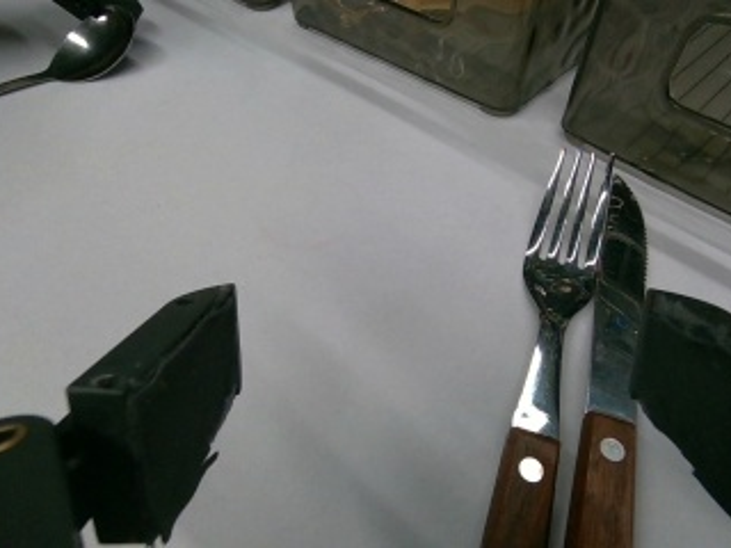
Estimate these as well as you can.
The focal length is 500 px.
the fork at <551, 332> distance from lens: 5.9in.
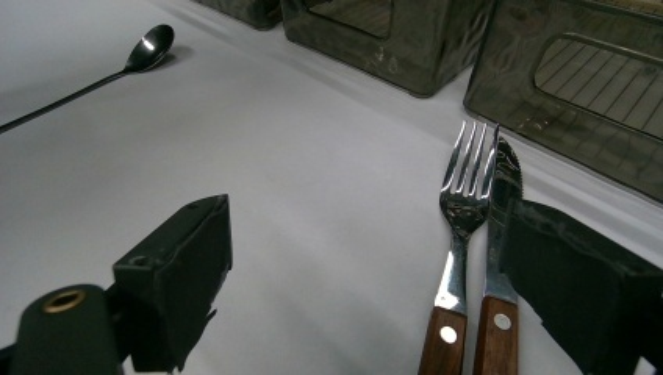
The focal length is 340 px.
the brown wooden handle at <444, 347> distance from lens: 4.8in.
